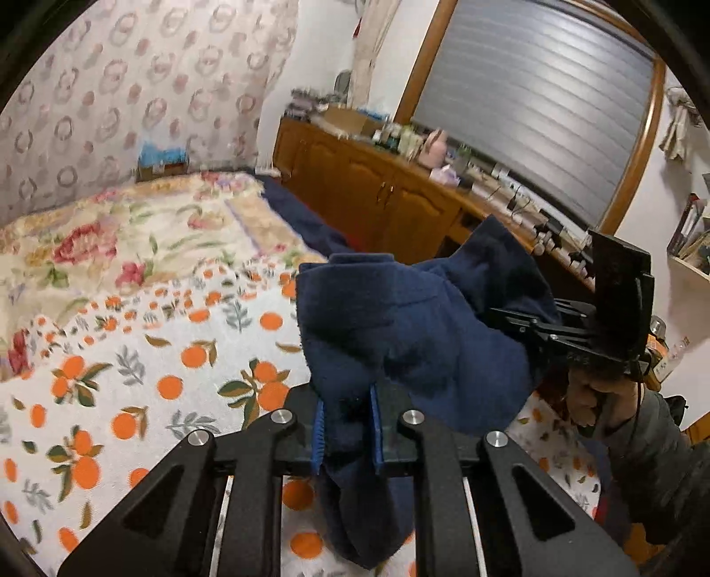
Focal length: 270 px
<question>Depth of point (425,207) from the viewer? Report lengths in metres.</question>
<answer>1.23 m</answer>
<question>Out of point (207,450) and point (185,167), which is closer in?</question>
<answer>point (207,450)</answer>
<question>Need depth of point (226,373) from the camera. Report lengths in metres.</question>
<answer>0.20 m</answer>
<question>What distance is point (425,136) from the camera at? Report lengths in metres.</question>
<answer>1.45 m</answer>
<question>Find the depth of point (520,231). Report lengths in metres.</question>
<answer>1.12 m</answer>
